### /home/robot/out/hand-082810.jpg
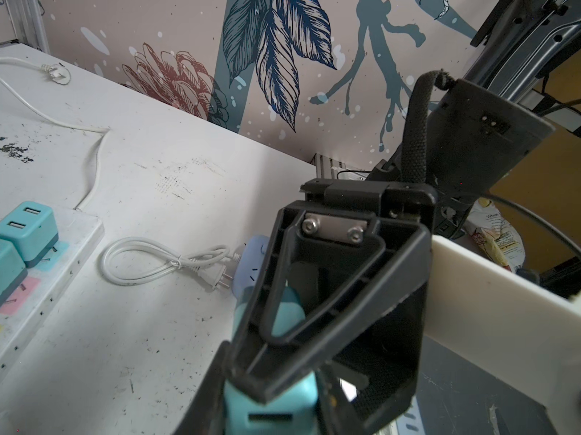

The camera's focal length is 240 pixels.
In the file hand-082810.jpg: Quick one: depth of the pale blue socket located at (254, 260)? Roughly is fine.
The camera is 34 centimetres from the pale blue socket located at (254, 260).
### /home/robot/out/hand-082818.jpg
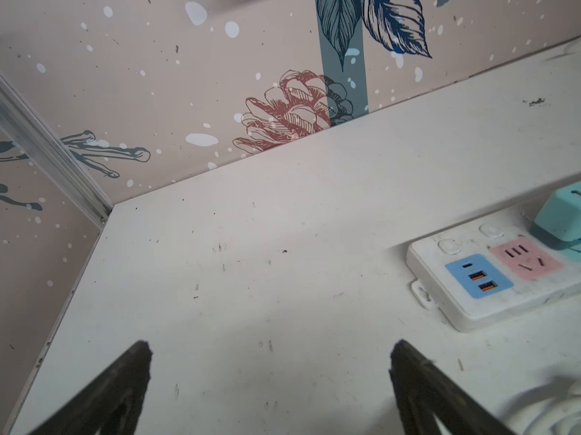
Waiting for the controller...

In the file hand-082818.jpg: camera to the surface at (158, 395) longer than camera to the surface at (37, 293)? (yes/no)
no
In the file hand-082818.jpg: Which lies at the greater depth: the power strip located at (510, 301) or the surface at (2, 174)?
The surface at (2, 174) is further away.
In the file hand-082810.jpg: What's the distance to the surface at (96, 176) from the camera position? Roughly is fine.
Roughly 34 centimetres from the viewpoint.
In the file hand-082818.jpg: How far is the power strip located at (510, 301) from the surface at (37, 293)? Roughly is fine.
About 60 centimetres apart.
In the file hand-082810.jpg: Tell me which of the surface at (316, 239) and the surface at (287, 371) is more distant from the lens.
The surface at (316, 239) sits farther back.
